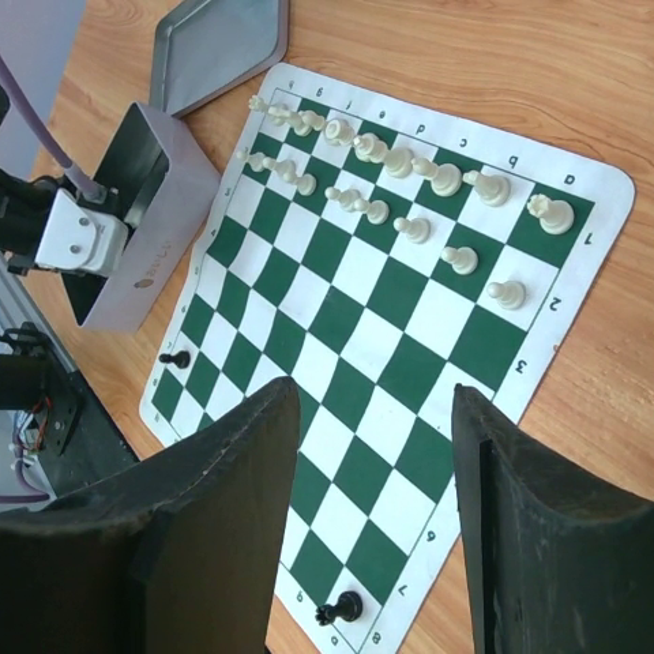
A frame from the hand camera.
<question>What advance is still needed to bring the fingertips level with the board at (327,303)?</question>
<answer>About 18.9 cm</answer>
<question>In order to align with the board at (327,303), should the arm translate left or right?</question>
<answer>Left</answer>
